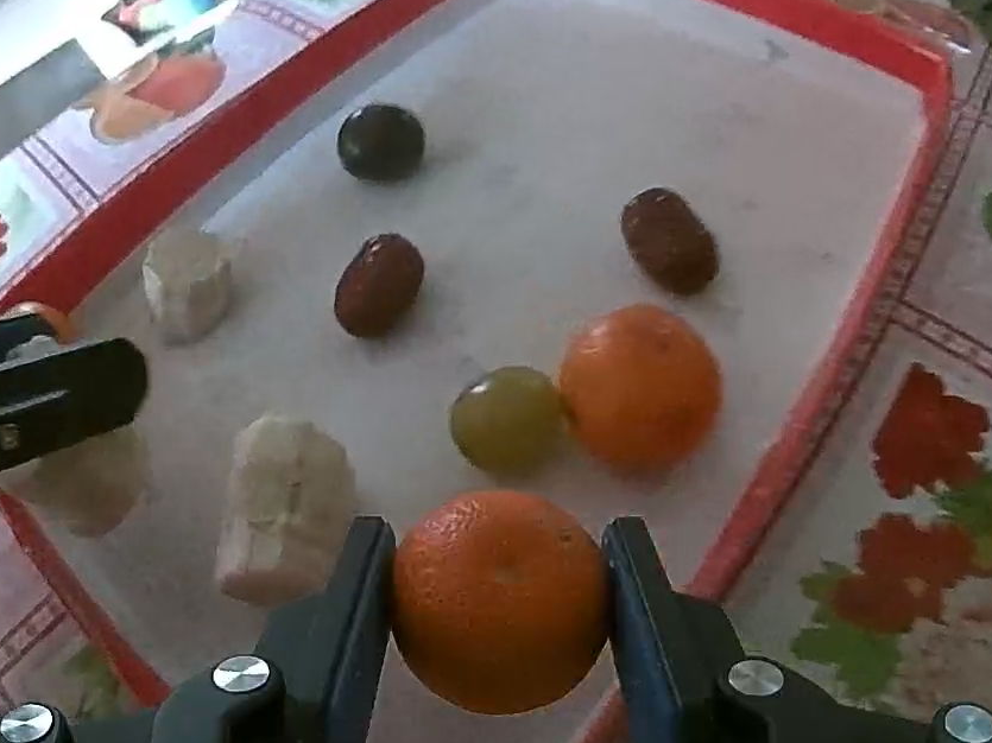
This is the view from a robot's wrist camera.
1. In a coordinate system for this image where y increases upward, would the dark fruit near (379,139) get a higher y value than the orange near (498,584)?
yes
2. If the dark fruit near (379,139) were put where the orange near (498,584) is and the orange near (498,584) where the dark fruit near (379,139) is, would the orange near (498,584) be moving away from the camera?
yes
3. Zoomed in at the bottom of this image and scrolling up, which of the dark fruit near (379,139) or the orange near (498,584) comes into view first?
the orange
